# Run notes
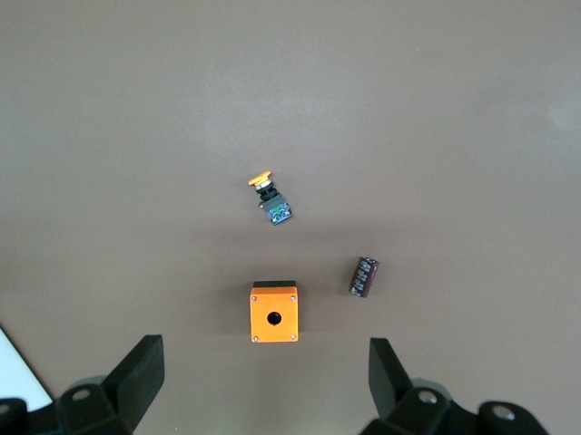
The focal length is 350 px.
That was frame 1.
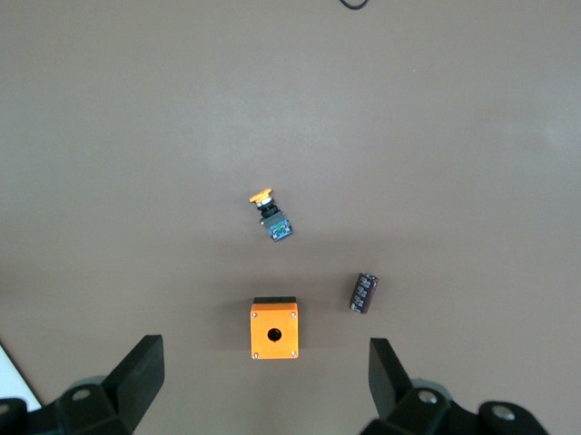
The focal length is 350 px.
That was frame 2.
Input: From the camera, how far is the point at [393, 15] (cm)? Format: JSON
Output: {"estimate_cm": 54.3}
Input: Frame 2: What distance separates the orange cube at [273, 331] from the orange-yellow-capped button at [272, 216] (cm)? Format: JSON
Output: {"estimate_cm": 17.9}
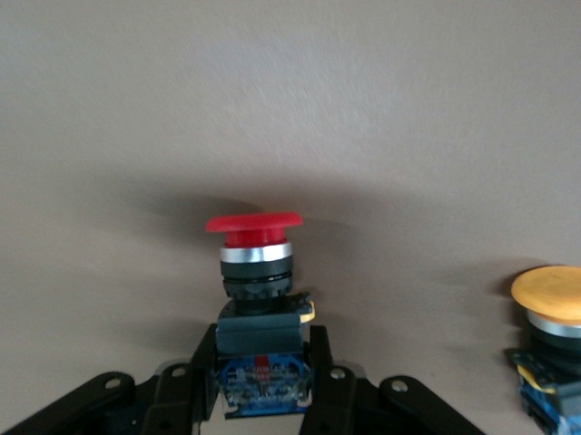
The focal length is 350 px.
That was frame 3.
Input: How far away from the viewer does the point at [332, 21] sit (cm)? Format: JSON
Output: {"estimate_cm": 15.1}
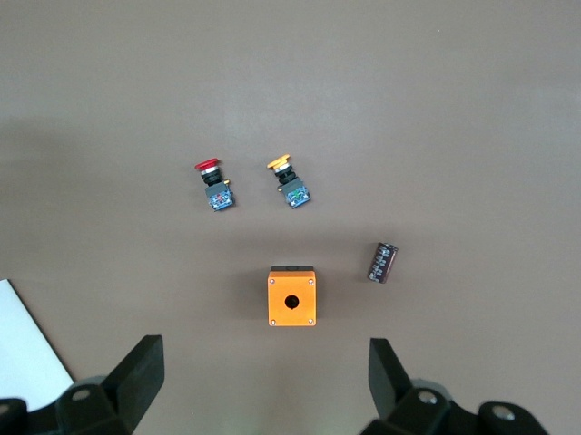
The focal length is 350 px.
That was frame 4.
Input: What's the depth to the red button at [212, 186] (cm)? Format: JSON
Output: {"estimate_cm": 54.4}
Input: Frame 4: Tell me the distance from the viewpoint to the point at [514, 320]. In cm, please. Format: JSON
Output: {"estimate_cm": 59.7}
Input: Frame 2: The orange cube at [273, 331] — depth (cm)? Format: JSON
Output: {"estimate_cm": 54.4}
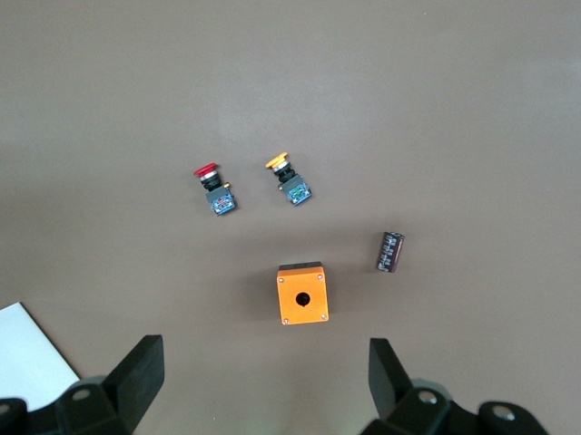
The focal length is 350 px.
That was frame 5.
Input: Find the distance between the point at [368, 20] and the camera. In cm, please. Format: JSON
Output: {"estimate_cm": 52.5}
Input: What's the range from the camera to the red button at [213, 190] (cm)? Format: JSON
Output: {"estimate_cm": 54.5}
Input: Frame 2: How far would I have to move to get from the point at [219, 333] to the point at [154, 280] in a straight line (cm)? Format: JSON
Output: {"estimate_cm": 14.2}
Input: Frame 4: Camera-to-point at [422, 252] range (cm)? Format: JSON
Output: {"estimate_cm": 58.1}
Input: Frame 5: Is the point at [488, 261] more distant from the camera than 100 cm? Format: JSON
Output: {"estimate": false}
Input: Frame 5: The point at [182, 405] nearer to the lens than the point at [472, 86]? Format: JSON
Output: {"estimate": false}
